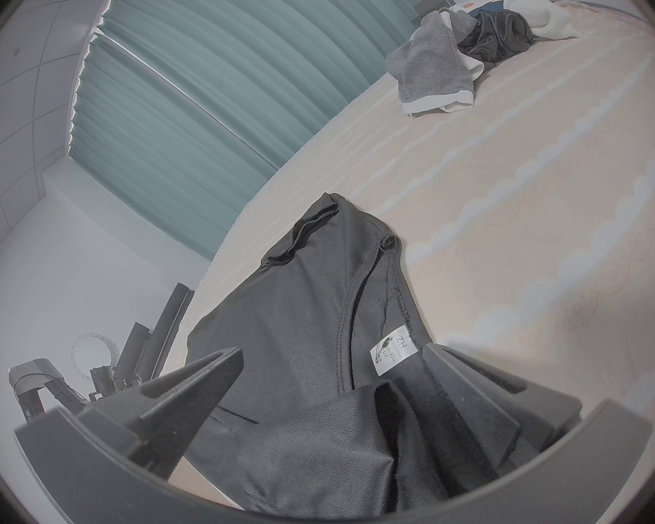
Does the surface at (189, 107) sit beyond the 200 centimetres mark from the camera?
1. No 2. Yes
1

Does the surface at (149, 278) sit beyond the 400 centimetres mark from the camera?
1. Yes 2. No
2

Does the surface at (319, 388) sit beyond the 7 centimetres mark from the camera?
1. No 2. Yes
2

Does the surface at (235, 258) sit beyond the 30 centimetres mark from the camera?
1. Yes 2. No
1

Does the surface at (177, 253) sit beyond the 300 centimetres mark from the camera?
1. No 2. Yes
1

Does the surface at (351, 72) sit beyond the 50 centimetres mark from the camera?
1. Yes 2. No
1

